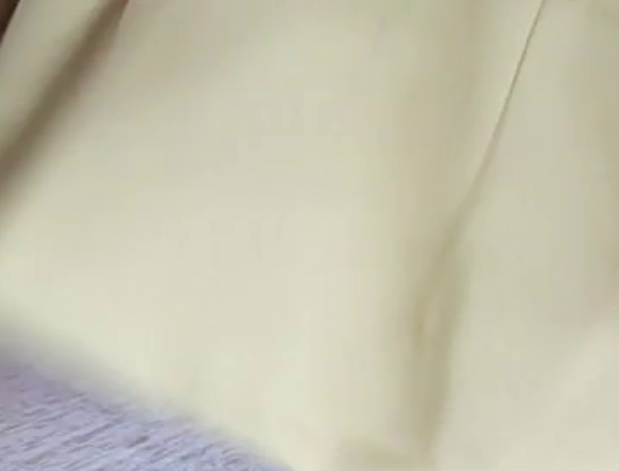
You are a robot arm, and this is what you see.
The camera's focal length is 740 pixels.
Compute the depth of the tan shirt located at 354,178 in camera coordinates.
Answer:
Roughly 0.204 m
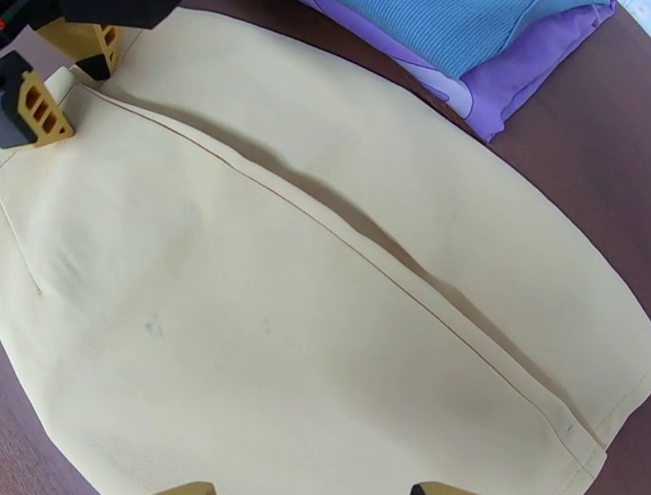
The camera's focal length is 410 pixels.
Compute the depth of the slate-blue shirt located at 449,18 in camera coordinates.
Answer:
Roughly 0.143 m
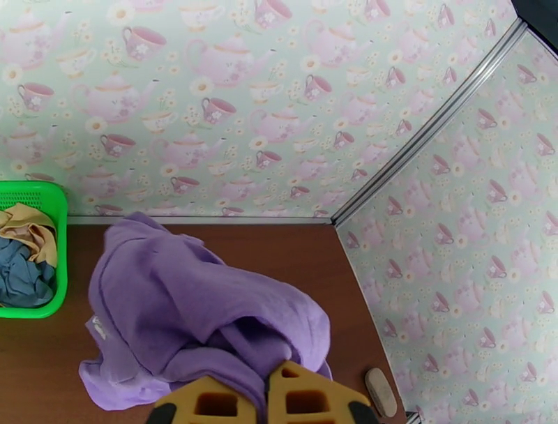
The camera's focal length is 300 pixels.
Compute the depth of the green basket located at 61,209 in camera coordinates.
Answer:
Roughly 0.443 m
